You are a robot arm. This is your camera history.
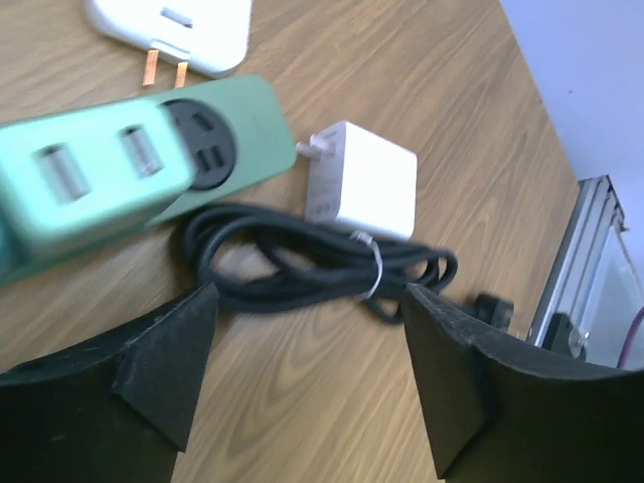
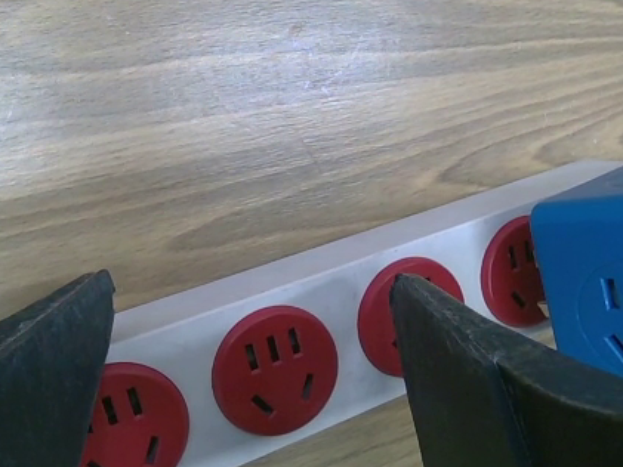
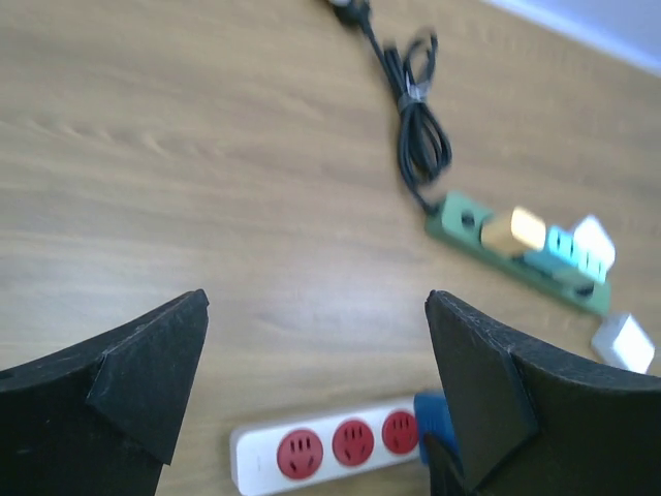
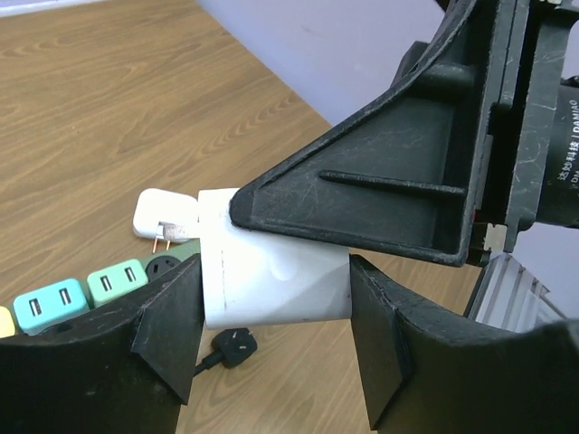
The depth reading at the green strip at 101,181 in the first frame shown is 9cm.
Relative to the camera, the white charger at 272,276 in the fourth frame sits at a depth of 13cm.
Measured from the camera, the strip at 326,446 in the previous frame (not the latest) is 31cm away.
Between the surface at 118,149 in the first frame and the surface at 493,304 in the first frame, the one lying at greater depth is the surface at 493,304 in the first frame.
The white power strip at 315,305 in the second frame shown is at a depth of 16cm.
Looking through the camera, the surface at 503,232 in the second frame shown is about 18cm away.
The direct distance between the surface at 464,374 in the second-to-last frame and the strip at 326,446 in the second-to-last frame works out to 24cm.
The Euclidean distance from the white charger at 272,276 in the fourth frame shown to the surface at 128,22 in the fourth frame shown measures 56cm.
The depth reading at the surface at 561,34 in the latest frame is 11cm.
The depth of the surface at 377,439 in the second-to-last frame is 33cm.
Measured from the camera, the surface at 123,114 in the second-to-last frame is 34cm away.
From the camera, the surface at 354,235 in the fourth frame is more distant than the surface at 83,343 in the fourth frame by 6cm.
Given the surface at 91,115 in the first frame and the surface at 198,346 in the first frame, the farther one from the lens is the surface at 198,346 in the first frame.
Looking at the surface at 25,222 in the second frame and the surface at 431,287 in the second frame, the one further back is the surface at 25,222 in the second frame.
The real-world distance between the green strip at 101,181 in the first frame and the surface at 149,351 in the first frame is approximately 4cm.
